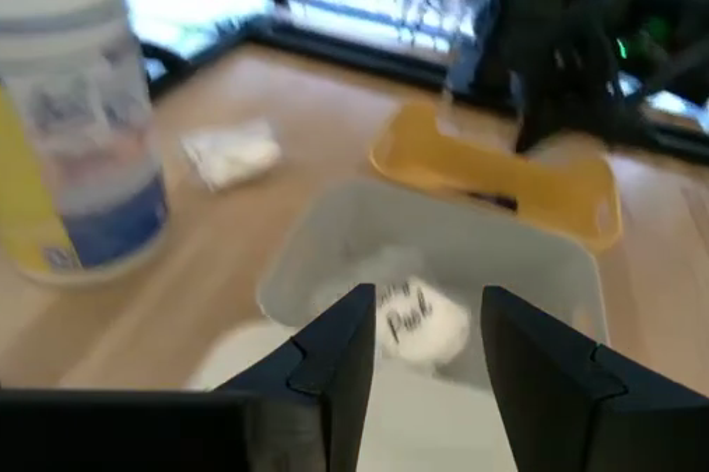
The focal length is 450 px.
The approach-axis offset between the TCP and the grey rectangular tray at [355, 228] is 226 millimetres.
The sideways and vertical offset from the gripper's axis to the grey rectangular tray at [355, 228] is 34 millimetres to the left and 64 millimetres down.
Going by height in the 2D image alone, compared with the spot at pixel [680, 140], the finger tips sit lower.
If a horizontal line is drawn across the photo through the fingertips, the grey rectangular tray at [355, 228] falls above it.
